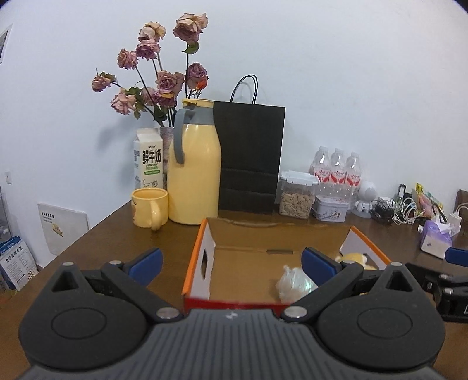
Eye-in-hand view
If the robot was trying to centre the yellow ceramic mug, did its aim overshoot to the left?
no
Turning the camera which way, left or right, would succeed in moving the yellow ceramic mug toward the centre of the frame?
left
